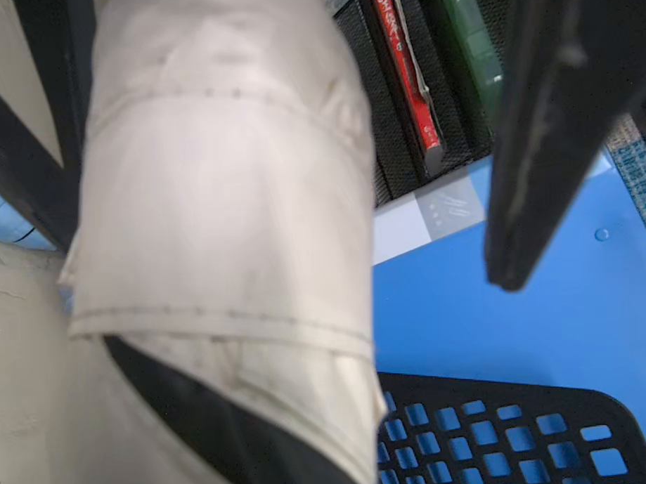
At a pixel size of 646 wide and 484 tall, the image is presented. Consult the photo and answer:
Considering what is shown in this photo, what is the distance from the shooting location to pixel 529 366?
38.4 centimetres

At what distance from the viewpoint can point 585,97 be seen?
6.1 cm

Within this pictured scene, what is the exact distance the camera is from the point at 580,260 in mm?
379

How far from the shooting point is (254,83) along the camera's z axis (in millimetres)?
67

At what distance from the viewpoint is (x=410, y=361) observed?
16.11 inches

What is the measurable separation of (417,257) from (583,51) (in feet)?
1.163

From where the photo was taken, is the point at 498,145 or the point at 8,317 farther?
the point at 8,317

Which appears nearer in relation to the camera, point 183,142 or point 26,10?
point 183,142

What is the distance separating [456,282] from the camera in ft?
1.310

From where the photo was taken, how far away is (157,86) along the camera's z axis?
0.223 feet

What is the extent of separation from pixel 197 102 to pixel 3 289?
31.0 centimetres

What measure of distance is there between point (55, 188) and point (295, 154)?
57 millimetres

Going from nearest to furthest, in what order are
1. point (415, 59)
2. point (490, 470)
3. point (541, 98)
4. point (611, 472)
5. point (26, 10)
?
point (541, 98), point (26, 10), point (611, 472), point (490, 470), point (415, 59)

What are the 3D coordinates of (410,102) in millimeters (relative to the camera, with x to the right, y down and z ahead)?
(81, -128, 511)

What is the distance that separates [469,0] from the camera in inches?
19.24

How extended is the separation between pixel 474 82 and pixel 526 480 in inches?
12.56

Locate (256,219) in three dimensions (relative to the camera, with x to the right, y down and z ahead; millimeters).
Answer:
(-9, -3, 64)
